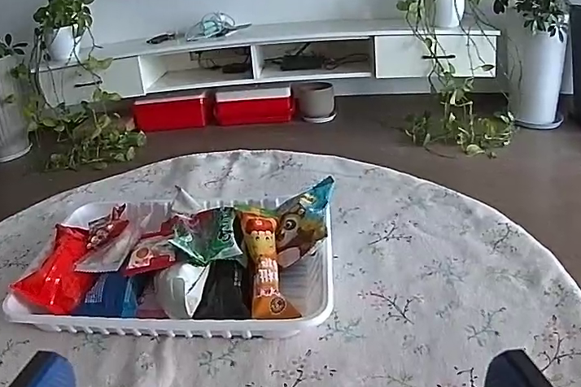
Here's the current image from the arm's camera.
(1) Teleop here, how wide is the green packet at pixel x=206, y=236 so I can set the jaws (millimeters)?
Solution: I'd put it at 55 millimeters.
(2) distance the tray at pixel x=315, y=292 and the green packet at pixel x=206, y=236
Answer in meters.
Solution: Best guess: 0.104 meters.
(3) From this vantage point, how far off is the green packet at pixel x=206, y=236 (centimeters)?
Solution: It's 41.8 centimeters away.
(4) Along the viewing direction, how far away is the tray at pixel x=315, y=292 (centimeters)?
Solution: 38.6 centimeters, roughly.
